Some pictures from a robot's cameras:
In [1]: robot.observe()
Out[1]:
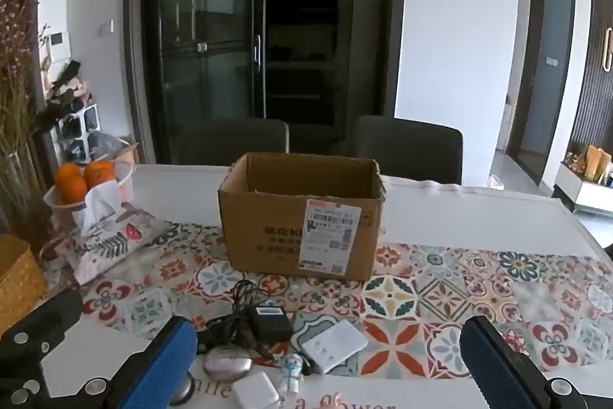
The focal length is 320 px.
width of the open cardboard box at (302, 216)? about 23.3 centimeters
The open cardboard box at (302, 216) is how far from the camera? about 44.3 centimeters
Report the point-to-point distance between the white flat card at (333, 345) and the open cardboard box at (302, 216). about 17.9 centimeters
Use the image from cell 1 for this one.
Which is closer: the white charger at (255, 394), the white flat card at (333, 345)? the white charger
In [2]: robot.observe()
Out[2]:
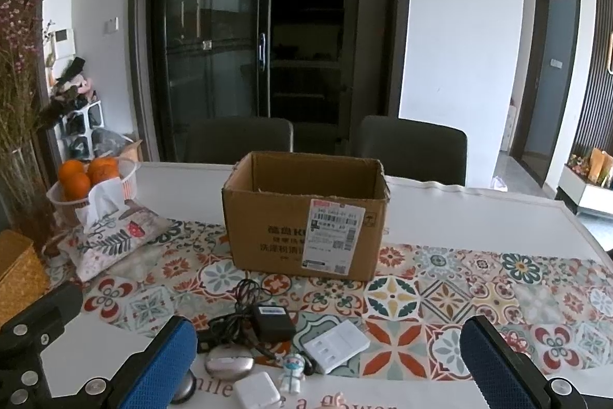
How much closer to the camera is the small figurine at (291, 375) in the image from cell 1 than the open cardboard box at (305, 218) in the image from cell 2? 9.6 centimeters
